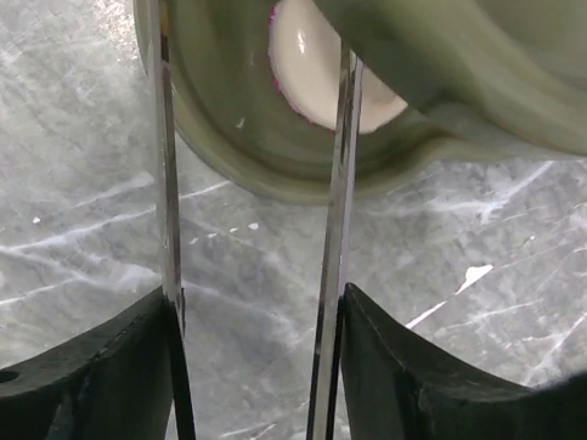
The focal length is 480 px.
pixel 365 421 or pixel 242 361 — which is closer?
pixel 365 421

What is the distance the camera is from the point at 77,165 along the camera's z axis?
0.199 meters

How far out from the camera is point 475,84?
7.1 centimetres

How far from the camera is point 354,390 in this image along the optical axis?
113 mm

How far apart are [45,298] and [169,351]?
10.8 cm

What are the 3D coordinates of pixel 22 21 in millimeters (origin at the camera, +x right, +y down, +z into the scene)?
(-106, -77, 183)

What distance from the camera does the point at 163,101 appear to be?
20.2 centimetres

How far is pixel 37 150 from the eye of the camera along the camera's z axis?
0.633 feet

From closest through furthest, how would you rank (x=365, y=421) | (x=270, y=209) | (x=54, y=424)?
(x=54, y=424), (x=365, y=421), (x=270, y=209)

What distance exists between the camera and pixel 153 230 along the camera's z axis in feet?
0.704

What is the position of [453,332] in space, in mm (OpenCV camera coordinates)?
(94, 66, 282)

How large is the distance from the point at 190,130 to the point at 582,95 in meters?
0.152

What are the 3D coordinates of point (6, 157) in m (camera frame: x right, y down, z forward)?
(-0.117, -0.026, 0.190)

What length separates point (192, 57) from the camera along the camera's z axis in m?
0.198

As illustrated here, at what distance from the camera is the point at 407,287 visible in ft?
0.872

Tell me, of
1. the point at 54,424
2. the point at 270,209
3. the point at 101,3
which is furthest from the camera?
the point at 270,209

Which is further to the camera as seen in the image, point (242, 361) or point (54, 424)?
point (242, 361)

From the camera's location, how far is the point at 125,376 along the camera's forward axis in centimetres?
9.2

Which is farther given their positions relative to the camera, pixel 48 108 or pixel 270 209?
pixel 270 209

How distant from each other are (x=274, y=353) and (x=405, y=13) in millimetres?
209

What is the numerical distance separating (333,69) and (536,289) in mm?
204

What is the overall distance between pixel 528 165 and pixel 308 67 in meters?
0.163

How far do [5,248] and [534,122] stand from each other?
0.201 metres
